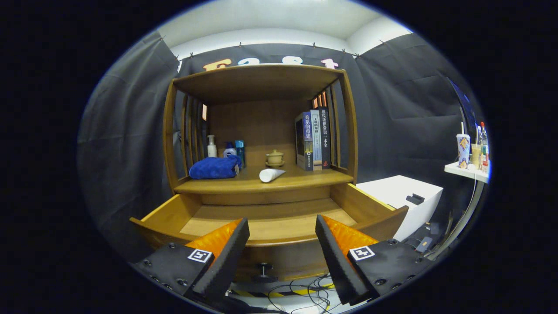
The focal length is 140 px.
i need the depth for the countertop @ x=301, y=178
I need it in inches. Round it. 17 inches
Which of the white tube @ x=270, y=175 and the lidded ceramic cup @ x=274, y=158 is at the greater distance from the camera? the lidded ceramic cup
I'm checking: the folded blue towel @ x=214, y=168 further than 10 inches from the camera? yes
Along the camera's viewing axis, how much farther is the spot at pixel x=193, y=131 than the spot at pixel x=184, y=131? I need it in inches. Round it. 3 inches
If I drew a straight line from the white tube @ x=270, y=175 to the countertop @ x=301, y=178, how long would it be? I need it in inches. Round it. 4 inches
